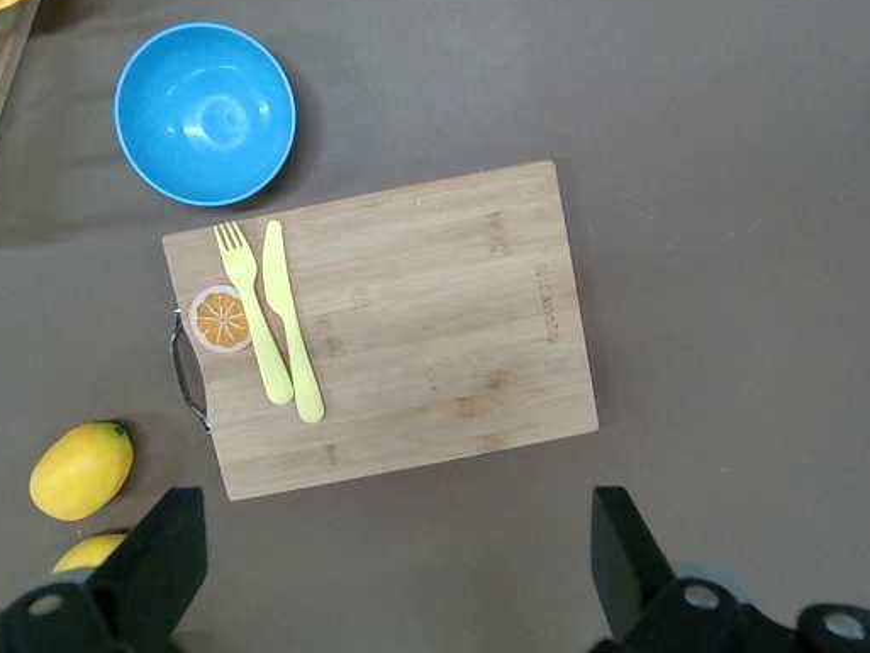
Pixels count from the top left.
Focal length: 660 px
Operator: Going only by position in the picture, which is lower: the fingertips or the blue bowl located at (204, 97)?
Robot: The fingertips.
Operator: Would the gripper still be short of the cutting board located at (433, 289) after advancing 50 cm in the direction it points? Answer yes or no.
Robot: No.
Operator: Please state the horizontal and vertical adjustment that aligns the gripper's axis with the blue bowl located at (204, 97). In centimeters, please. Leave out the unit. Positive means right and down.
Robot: (-18.0, -15.5)
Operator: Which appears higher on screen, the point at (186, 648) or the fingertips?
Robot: The fingertips.
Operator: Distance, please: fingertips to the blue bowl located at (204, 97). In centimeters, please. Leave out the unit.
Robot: 44.5
